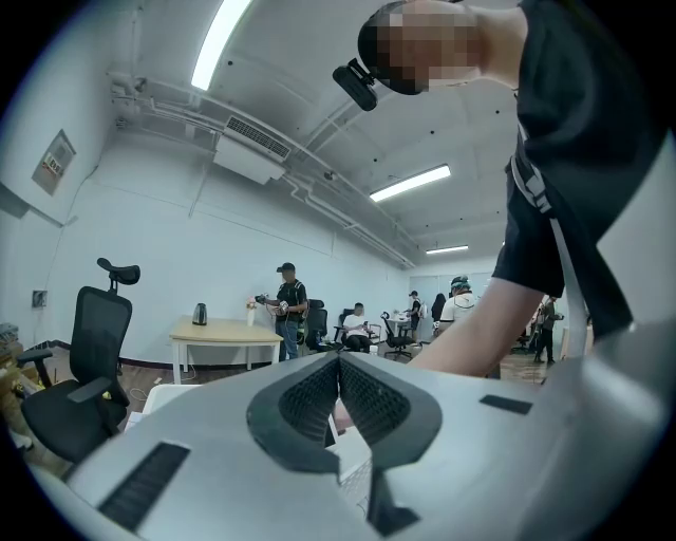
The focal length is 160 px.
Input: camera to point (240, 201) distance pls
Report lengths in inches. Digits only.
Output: 86.8
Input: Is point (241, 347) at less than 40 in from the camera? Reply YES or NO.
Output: NO.
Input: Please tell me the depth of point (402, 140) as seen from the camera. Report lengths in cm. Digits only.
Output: 201.6
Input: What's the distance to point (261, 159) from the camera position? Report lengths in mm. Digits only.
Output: 1782
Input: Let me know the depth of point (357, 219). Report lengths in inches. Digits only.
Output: 145.8
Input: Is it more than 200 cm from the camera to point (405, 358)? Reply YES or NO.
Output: YES.
